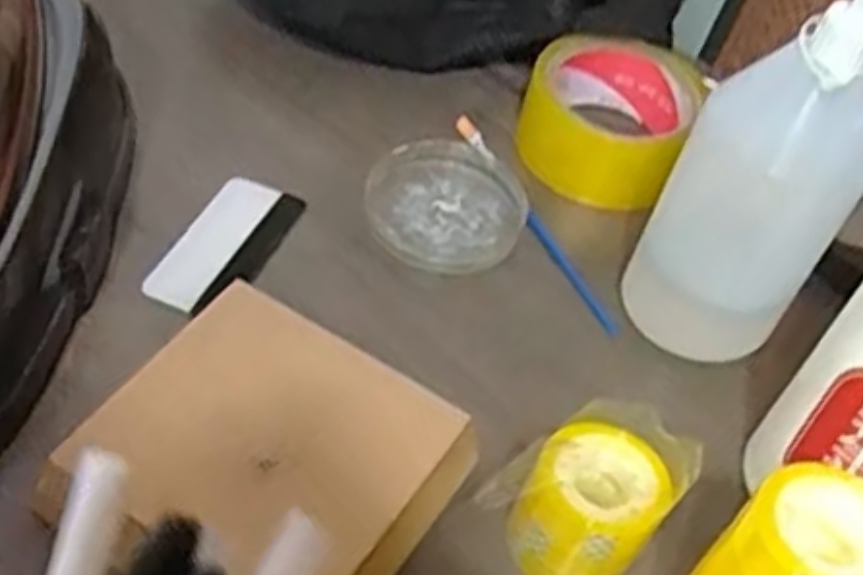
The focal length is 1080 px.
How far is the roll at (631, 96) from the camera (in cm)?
61.0
